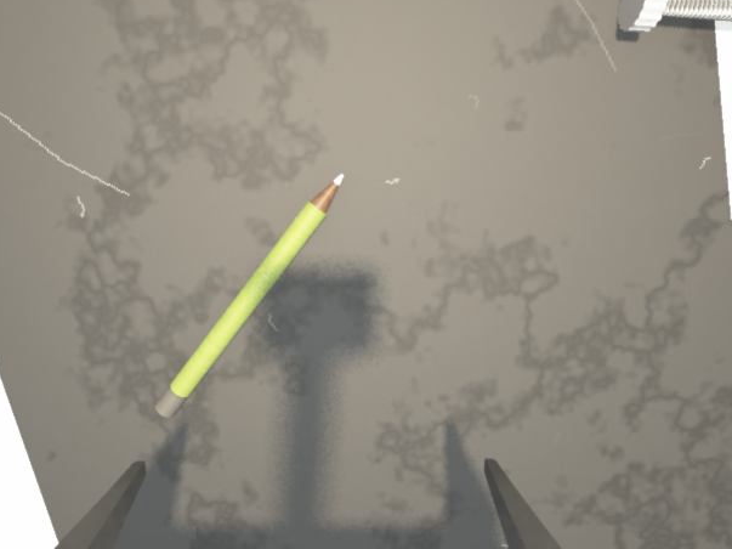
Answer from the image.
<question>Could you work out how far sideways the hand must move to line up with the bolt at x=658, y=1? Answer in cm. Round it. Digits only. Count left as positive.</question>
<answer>-12</answer>
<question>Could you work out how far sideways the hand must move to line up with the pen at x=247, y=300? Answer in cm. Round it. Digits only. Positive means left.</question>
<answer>+3</answer>
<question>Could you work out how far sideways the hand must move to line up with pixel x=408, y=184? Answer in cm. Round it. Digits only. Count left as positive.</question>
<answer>-3</answer>
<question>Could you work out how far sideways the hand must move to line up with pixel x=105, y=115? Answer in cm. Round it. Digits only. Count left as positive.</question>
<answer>+8</answer>
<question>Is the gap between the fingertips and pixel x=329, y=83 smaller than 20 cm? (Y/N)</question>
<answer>Y</answer>
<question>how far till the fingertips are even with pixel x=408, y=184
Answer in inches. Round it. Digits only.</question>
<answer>3</answer>
